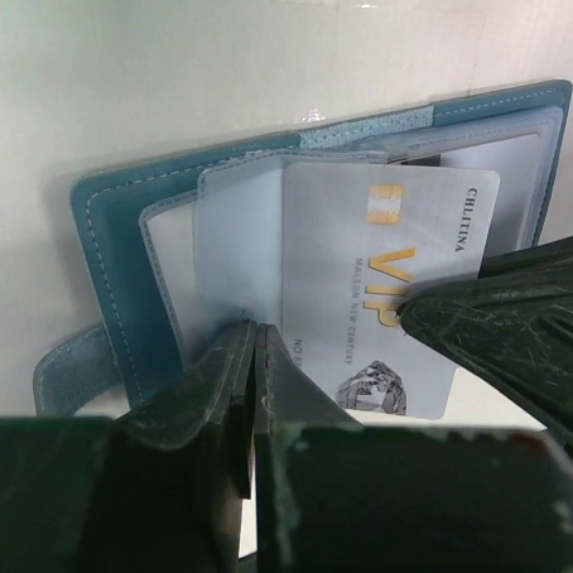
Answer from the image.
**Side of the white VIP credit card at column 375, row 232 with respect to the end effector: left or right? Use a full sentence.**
Compared with the jaws, the white VIP credit card at column 375, row 232 is off to the right.

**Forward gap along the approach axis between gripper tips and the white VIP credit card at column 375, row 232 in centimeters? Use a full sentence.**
To be level with the white VIP credit card at column 375, row 232, the gripper must still advance 1.1 centimeters.

